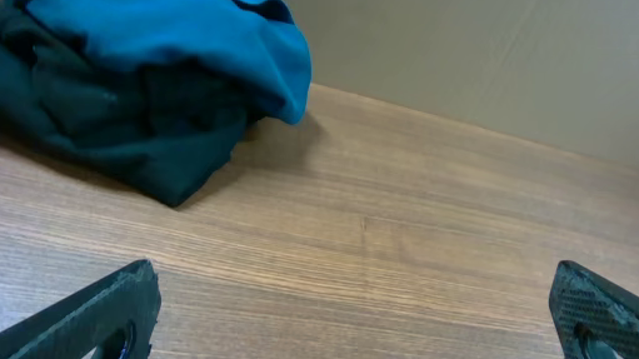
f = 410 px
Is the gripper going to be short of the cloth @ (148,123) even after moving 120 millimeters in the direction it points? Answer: yes
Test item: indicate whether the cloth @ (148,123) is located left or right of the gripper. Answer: left
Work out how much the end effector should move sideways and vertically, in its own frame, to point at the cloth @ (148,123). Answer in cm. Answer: left: 17 centimeters and down: 6 centimeters
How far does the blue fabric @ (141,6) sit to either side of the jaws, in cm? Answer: left: 17 centimeters
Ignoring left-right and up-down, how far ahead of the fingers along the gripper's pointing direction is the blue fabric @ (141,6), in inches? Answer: 10 inches
